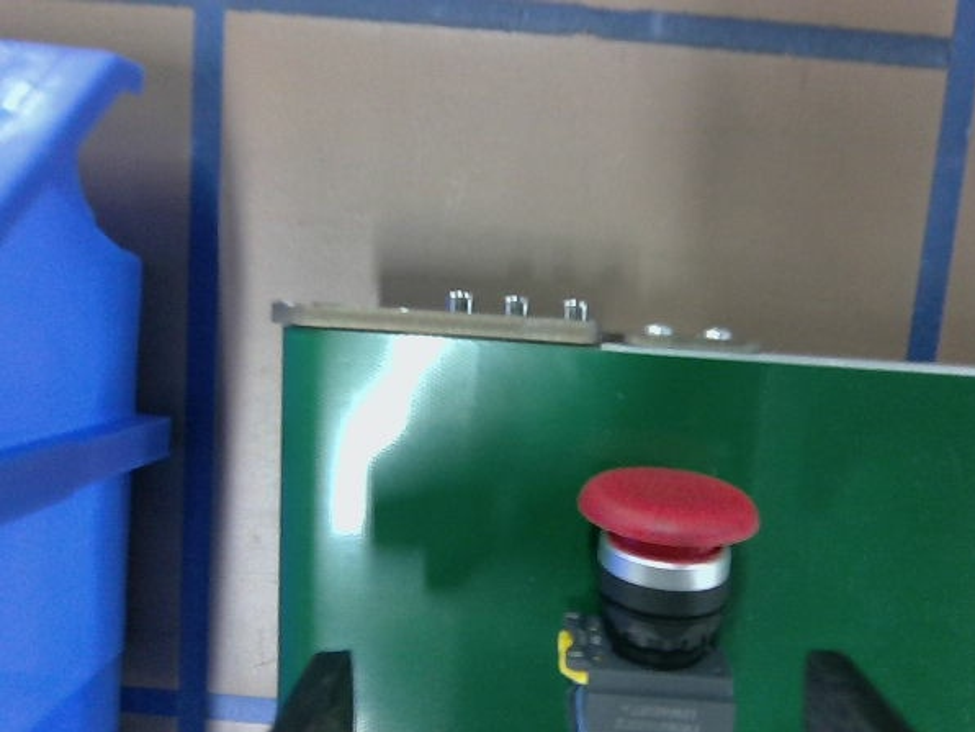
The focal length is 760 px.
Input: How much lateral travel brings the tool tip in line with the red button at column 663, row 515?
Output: right 0.7 inches
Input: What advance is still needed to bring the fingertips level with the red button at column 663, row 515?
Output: 0.7 inches
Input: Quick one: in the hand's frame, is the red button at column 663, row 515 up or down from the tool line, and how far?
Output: up 1.1 inches
